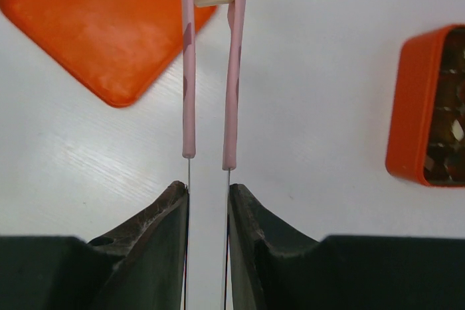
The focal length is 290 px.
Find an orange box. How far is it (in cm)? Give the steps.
Position in the image: (443, 131)
Opposite edges: (441, 28), (441, 185)
Span in pixels = 185 - 28 = 157 px
Actual span ~ 17.7 cm
Depth = focal length * actual span / span in pixels = 290 * 17.7 / 157 = 32.7 cm
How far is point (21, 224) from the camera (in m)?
0.352
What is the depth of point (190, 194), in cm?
36.5
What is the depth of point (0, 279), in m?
0.030
